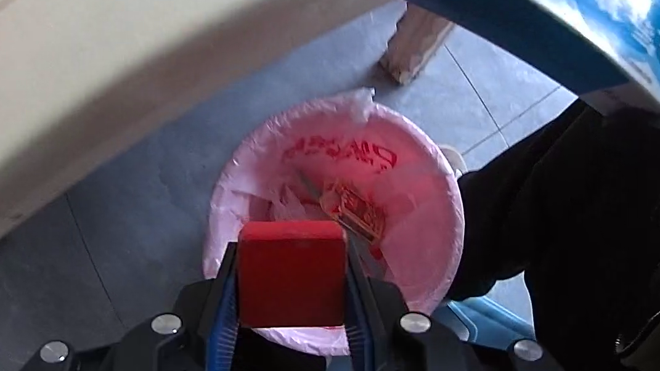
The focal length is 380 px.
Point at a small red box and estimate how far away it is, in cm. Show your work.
Location: (293, 280)
Endpoints: (237, 273), (346, 273)
Apparent size = 346 - 237 = 109 px
Physical size: about 3.0 cm
Distance from the camera = focal length * physical size / apparent size = 380 * 3.0 / 109 = 10.5 cm
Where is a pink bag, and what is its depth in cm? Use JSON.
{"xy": [422, 258], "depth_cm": 41.3}
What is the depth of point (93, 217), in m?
0.630
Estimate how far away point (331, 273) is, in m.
0.102
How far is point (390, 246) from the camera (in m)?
0.499
